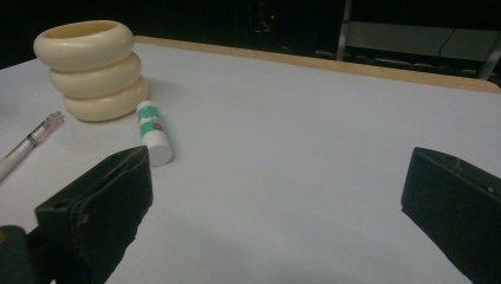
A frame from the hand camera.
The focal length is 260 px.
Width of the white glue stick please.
0.023 metres
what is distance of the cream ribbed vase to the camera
0.279 metres
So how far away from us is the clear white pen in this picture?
0.302 metres
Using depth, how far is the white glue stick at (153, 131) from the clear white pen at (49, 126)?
0.152 metres
